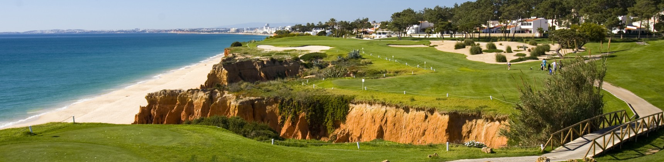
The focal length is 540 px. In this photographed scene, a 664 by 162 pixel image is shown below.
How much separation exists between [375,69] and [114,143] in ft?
118

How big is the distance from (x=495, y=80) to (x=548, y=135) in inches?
655

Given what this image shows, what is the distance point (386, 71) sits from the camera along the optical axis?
49.5m

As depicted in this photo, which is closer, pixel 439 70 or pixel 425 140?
pixel 425 140

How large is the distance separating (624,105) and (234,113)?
21232mm

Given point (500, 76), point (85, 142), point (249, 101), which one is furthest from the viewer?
point (500, 76)

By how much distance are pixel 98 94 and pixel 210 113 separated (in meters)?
30.3

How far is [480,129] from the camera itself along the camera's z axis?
27.3 m

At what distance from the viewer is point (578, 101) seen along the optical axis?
21860 mm

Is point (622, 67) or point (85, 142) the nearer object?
point (85, 142)

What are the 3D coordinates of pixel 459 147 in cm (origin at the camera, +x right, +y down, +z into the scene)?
(492, 261, 2153)

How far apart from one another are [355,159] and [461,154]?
12.5 ft

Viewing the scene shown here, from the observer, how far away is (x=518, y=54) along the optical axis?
62197mm

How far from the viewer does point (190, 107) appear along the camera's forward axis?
3478 cm

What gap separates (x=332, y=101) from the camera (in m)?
33.1

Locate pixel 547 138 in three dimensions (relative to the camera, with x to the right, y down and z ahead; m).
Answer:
(8.30, 2.23, 21.67)

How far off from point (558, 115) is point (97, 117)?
34814 mm

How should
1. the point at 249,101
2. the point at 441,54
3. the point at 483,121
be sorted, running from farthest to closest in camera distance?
1. the point at 441,54
2. the point at 249,101
3. the point at 483,121

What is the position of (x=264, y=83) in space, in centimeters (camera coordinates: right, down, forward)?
(-511, 20, 4053)

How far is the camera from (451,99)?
30.4 m

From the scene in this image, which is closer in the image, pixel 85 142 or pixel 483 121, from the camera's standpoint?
pixel 85 142

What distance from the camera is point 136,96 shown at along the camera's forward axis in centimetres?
5378

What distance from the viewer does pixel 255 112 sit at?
33884 mm
